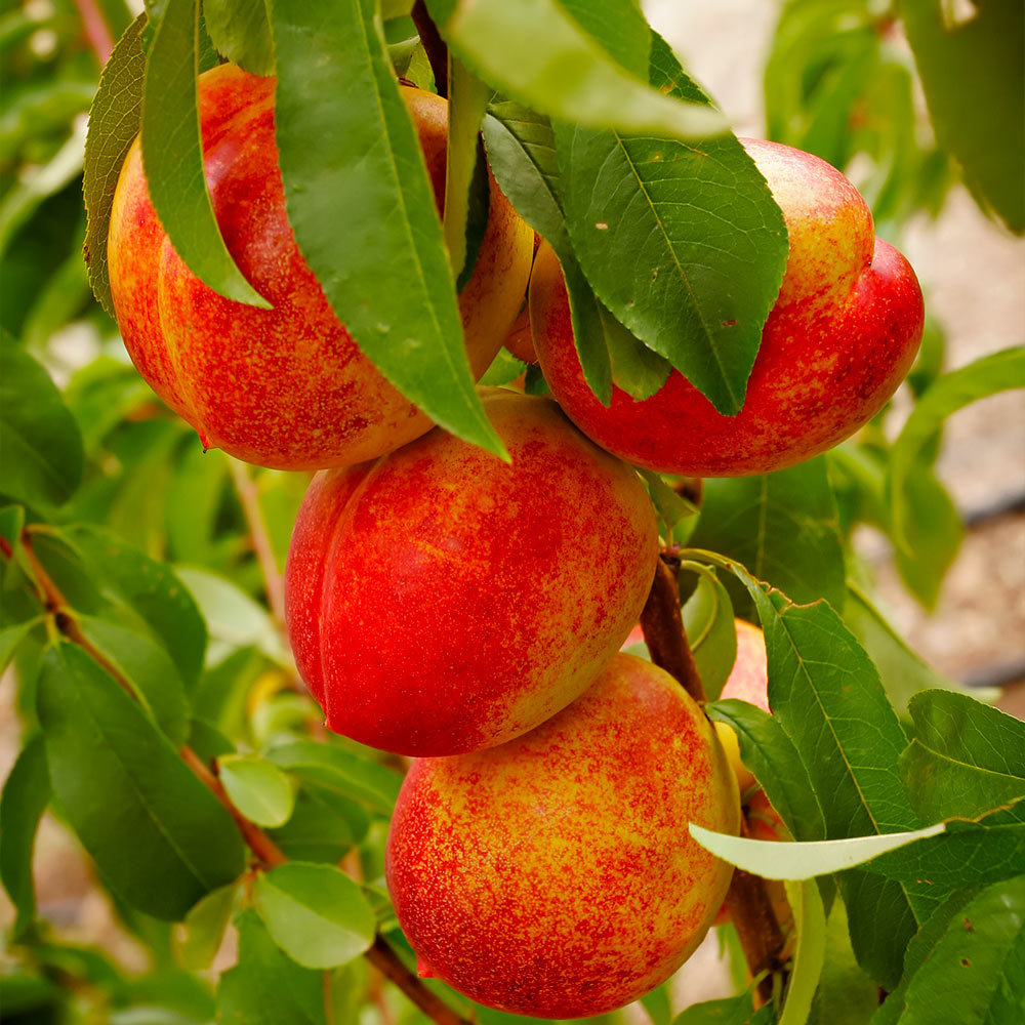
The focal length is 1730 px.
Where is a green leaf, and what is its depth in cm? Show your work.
Position in the image: (675, 243)
Opposite edges: (657, 37), (740, 406)
Size in the image = √((740 − 657)² + (406 − 37)²) = 378 px
Real size ≈ 6.0 cm
Distance = focal length × real size ÷ size in the image = 1730 × 6.0 ÷ 378 = 27.5 cm
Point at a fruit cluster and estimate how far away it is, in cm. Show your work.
Position in the image: (503, 554)
Opposite edges: (267, 80), (632, 998)
Size in the image = √((632 − 267)² + (998 − 80)²) = 988 px
Real size ≈ 16.9 cm
Distance = focal length × real size ÷ size in the image = 1730 × 16.9 ÷ 988 = 29.6 cm
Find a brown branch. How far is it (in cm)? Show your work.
Position in the image: (684, 669)
Opposite edges: (662, 552), (770, 998)
Size in the image = √((770 − 662)² + (998 − 552)²) = 459 px
Real size ≈ 8.9 cm
Distance = focal length × real size ÷ size in the image = 1730 × 8.9 ÷ 459 = 33.5 cm
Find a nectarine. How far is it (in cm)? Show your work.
Position in the image: (298, 338)
Opposite edges: (114, 206), (480, 375)
Size in the image = √((480 − 114)² + (375 − 206)²) = 403 px
Real size ≈ 6.5 cm
Distance = focal length × real size ÷ size in the image = 1730 × 6.5 ÷ 403 = 27.9 cm
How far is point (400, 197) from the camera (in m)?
0.24
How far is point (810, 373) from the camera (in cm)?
28.2
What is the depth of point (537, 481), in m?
0.30
